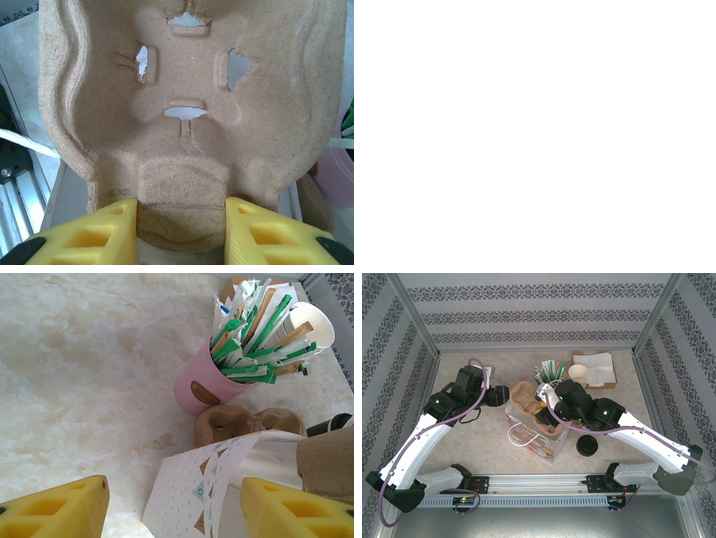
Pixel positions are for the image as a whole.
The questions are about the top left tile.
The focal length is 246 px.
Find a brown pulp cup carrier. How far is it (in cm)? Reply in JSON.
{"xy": [186, 78], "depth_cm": 11.4}
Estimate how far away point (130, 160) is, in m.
0.091
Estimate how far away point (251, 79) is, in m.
0.107
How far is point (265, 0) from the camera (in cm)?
9.2
